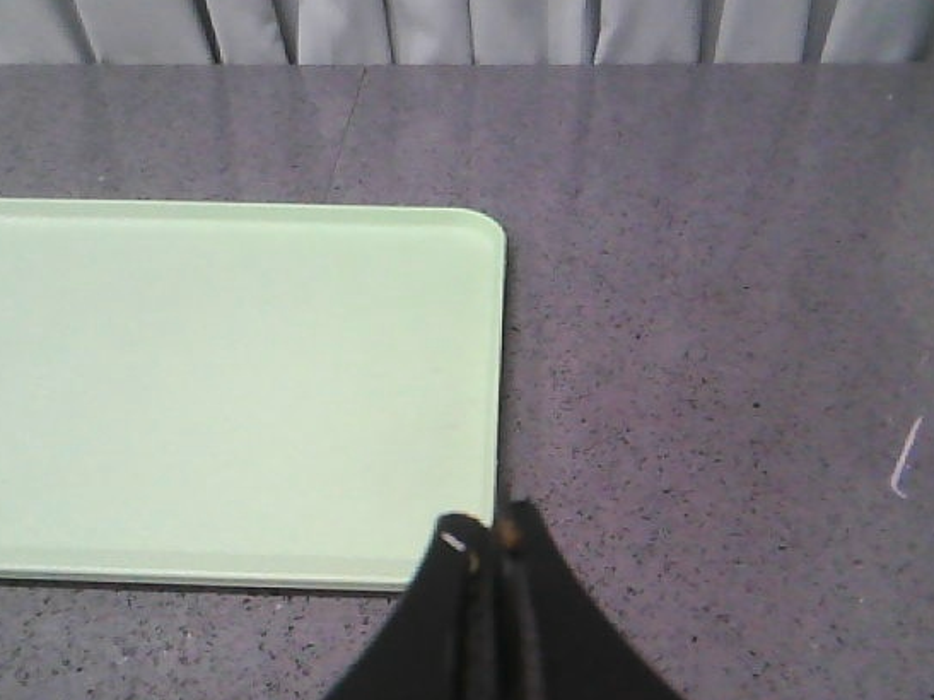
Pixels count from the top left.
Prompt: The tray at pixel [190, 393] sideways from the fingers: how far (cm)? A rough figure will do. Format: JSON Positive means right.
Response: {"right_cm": -14}

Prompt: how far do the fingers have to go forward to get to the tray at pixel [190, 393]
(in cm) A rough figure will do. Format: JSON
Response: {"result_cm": 27}

